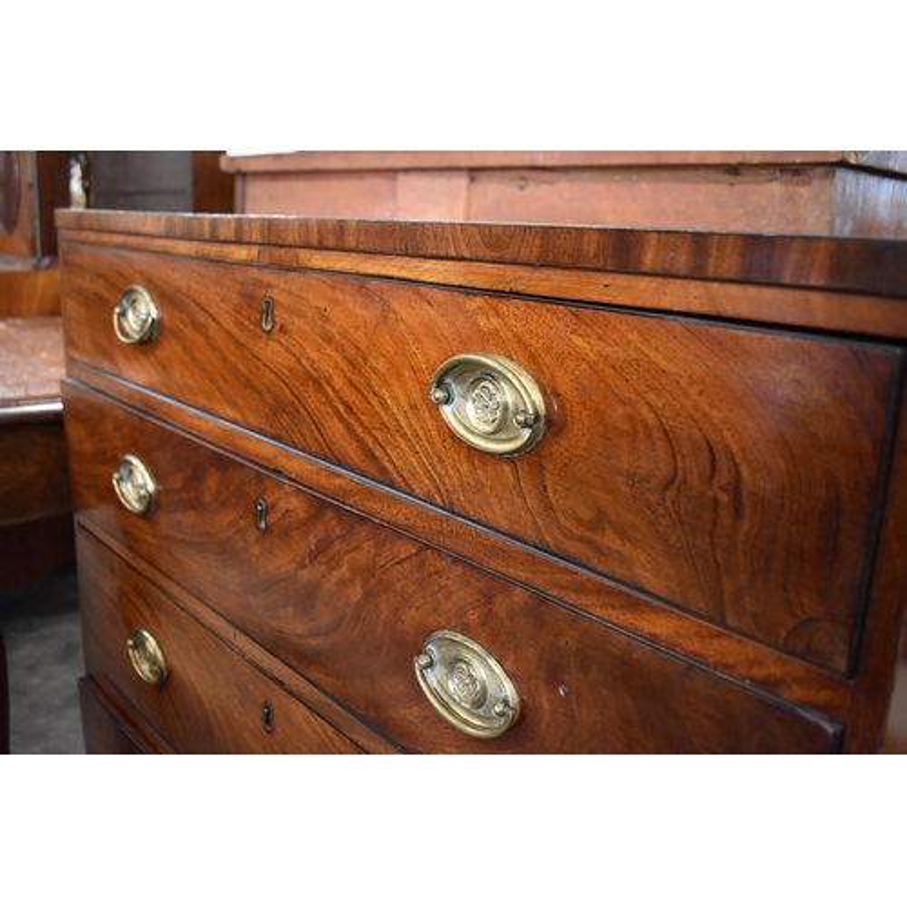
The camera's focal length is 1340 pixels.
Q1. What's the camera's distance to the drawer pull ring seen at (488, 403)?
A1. In camera coordinates, the drawer pull ring seen at (488, 403) has a depth of 80.3 cm.

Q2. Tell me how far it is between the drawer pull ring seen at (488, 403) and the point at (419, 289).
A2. The actual distance between the drawer pull ring seen at (488, 403) and the point at (419, 289) is close to 9.0 cm.

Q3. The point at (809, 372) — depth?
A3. The distance between the lens and the point at (809, 372) is 66.6 cm.

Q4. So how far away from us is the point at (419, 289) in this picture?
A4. The picture puts the point at (419, 289) at a depth of 83.5 cm.

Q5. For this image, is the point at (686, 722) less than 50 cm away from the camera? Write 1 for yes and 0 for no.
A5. 0

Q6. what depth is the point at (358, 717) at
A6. Measured from the camera, the point at (358, 717) is 97.3 cm away.

